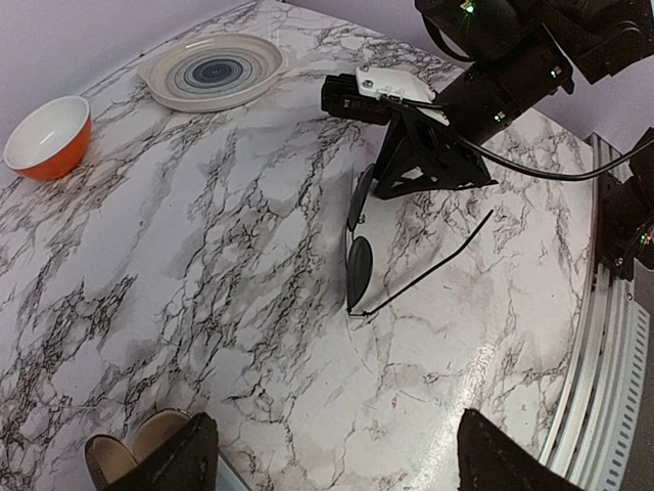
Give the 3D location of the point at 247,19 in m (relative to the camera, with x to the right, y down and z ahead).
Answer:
(-0.156, -0.424, 0.520)

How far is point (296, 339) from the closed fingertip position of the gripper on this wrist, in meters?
0.173

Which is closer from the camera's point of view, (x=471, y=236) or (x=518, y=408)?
(x=518, y=408)

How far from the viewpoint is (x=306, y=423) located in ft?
0.759

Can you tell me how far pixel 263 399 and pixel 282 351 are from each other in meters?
0.040

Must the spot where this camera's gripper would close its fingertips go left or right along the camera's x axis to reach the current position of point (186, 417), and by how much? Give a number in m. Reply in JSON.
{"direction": "left", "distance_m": 0.100}

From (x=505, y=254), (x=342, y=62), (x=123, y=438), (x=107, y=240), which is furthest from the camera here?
(x=342, y=62)

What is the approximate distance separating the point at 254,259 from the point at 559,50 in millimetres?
296

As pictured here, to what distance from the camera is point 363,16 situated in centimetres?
59.2

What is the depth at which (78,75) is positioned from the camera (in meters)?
0.385

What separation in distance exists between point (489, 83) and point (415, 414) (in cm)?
25.7

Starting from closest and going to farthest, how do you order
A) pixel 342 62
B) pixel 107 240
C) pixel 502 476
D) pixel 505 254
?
1. pixel 502 476
2. pixel 107 240
3. pixel 505 254
4. pixel 342 62

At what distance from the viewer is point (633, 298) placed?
32.2cm

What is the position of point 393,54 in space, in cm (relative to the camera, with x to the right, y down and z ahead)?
(9.9, -32.2, 49.4)

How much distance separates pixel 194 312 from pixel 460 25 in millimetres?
286

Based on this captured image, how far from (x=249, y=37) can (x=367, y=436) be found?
1.727ft

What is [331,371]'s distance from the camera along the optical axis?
0.253 metres

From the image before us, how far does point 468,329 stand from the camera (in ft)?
0.921

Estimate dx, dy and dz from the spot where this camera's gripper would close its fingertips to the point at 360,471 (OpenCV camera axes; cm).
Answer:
(1.9, 10.5, 12.4)

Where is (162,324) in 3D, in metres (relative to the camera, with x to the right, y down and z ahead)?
(-0.138, 0.058, 0.254)

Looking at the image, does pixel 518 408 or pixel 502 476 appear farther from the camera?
pixel 518 408

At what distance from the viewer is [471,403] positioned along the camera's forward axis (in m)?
0.249

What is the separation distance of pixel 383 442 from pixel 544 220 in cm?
30.4

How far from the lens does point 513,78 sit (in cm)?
20.7

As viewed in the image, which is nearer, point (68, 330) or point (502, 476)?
point (502, 476)

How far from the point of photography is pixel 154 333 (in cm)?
24.9

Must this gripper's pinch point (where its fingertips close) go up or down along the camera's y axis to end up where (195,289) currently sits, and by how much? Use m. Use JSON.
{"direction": "up", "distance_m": 0.022}
